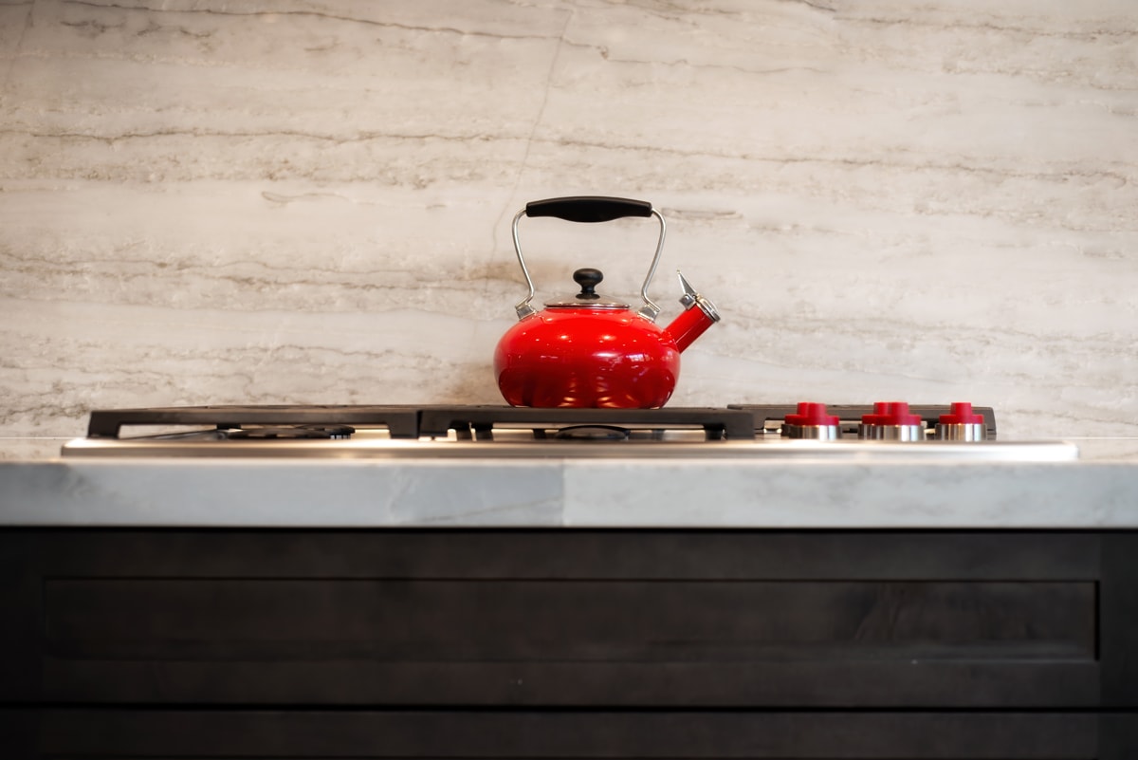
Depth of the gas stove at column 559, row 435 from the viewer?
1152 mm.

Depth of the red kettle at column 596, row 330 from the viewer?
1211 mm.

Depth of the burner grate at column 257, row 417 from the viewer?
1102 mm.

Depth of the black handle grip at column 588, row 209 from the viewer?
1313 mm.

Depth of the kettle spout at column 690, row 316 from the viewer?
1309 mm.

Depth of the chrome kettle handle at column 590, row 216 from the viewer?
1333 mm.

